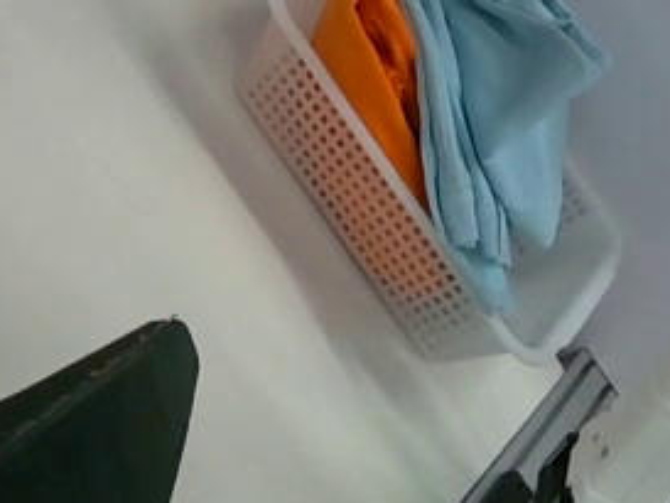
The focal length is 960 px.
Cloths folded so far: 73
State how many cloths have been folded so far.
So far, 73 cloths have been folded.
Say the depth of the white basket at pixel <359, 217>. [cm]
73.1 cm.
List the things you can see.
A white perforated basket holding orange and light blue cloths, a dark pointed piece at the lower left, and a grey and black mechanical part at the lower right.
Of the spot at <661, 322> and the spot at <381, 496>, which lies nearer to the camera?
The spot at <381, 496>.
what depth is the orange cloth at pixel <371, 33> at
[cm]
67.6 cm.
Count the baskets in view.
One basket
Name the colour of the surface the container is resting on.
White
